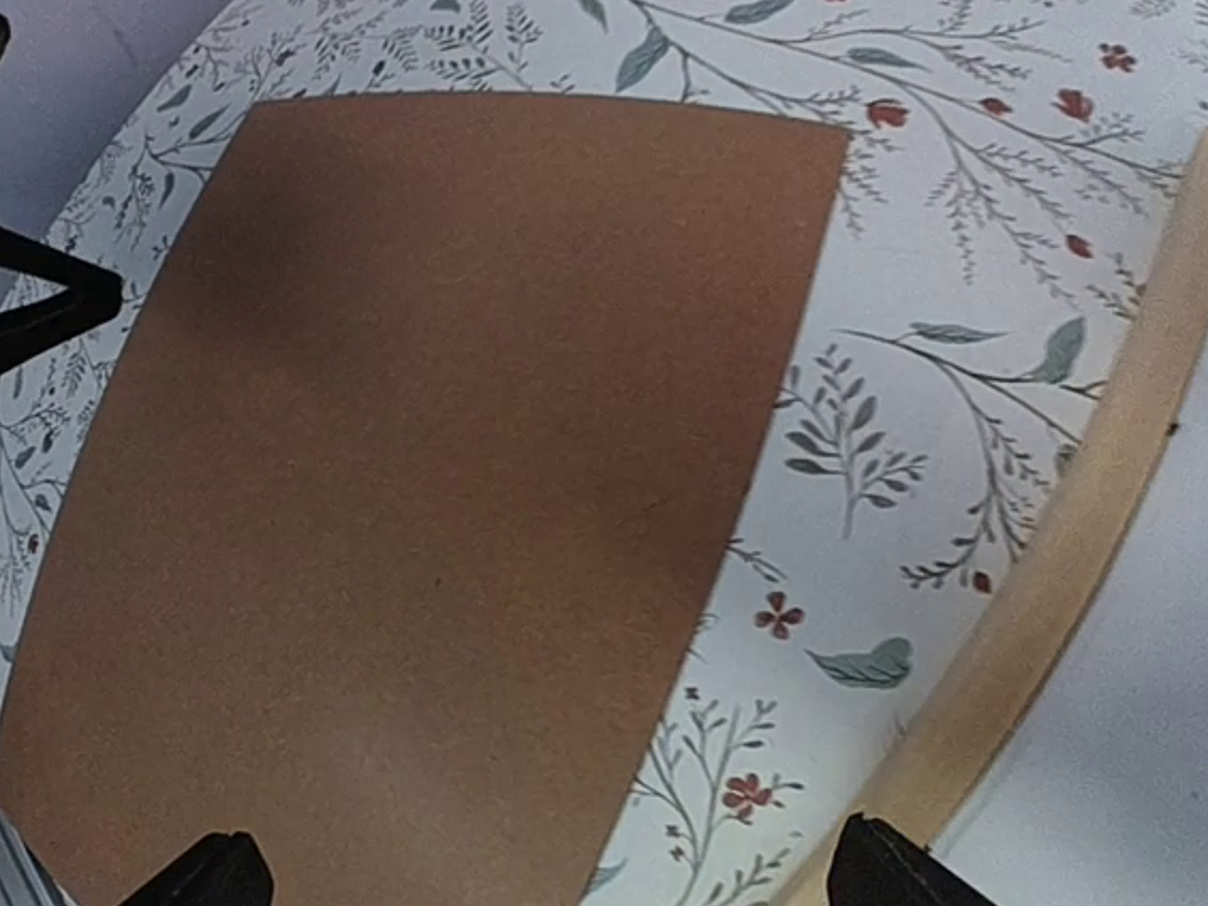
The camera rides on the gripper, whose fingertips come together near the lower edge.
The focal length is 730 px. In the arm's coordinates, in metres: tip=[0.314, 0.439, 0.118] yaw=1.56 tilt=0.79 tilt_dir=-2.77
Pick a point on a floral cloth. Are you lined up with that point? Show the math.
Floral cloth: at (1023, 125)
Going straight down, the gripper lands at: (680, 792)
Offset right in the image: about 0.145 m
Offset up in the image: about 0.200 m
Image right, in the arm's axes = (cos(yaw), sin(yaw)) = (cos(1.56), sin(1.56)) = (0.011, 1.000)
Image up, in the arm's axes = (-sin(yaw), cos(yaw)) = (-1.000, 0.011)
Move = offset right * image right + offset up * image up = 0.145 * (0.011, 1.000) + 0.200 * (-1.000, 0.011) = (-0.198, 0.147) m
Goal = tip + move = (0.314, 0.439) + (-0.198, 0.147) = (0.116, 0.586) m
Length of the move = sqrt((-0.198)^2 + 0.147^2) = 0.247 m
Lined up (within 0.02 m)? 0.247 >= 0.02, so no
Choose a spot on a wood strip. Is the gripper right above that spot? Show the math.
Wood strip: at (973, 710)
Going straight down, the gripper lands at: (680, 792)
Offset right in the image: about 0.076 m
Offset up in the image: about 0.017 m
Image right, in the arm's axes = (cos(yaw), sin(yaw)) = (cos(1.56), sin(1.56)) = (0.011, 1.000)
Image up, in the arm's axes = (-sin(yaw), cos(yaw)) = (-1.000, 0.011)
Move = offset right * image right + offset up * image up = 0.076 * (0.011, 1.000) + 0.017 * (-1.000, 0.011) = (-0.016, 0.076) m
Goal = tip + move = (0.314, 0.439) + (-0.016, 0.076) = (0.298, 0.515) m
Length of the move = sqrt((-0.016)^2 + 0.076^2) = 0.078 m
Lined up (within 0.02 m)? 0.078 >= 0.02, so no
